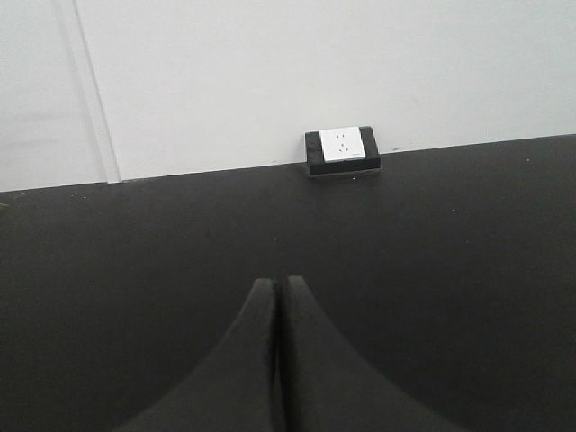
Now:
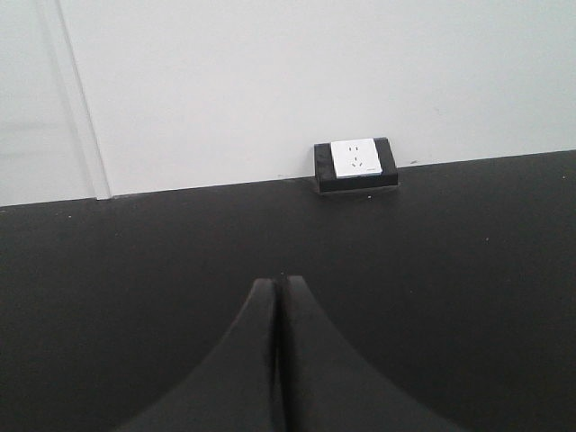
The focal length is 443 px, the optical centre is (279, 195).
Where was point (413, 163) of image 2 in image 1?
[394, 150]
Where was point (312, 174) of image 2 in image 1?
[304, 160]
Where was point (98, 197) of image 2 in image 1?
[109, 181]
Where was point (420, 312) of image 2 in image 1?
[391, 267]
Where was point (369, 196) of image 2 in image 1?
[354, 178]
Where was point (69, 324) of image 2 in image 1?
[94, 281]
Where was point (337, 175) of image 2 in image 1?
[326, 160]
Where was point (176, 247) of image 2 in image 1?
[183, 221]
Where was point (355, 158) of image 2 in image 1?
[342, 145]
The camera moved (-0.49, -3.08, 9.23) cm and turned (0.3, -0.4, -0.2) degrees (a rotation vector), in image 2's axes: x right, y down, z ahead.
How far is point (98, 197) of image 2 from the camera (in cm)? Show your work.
Match in image 1: (109, 181)
Lens distortion: small
With the camera's turn undone = (109, 181) rotated by (-0.3, 0.4, 0.2) degrees = (113, 183)
Shift in x = 113 - 98 = 15 px
Pixels from centre = 113 - 279 = -166 px
Depth = (focal length * move right - pixels from centre * move ahead) / shift = (443 * (-0.49) - (-166) * 9.23) / 15 = (-217.07 - (-1532.18)) / 15 = 1315.11 / 15 = 87.7 cm
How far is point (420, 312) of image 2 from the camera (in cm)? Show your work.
Match in image 1: (391, 267)
Lens distortion: small
With the camera's turn undone = (391, 267) rotated by (-0.3, 0.4, 0.2) degrees = (394, 270)
Shift in y = 270 - 312 = -42 px
Pixels from centre = 270 - 195 = 75 px
Depth = (focal length * move down - pixels from centre * move ahead) / shift = (443 * (-3.08) - 75 * 9.23) / (-42) = (-1364.44 - 692.25) / (-42) = -2056.69 / (-42) = 49.0 cm
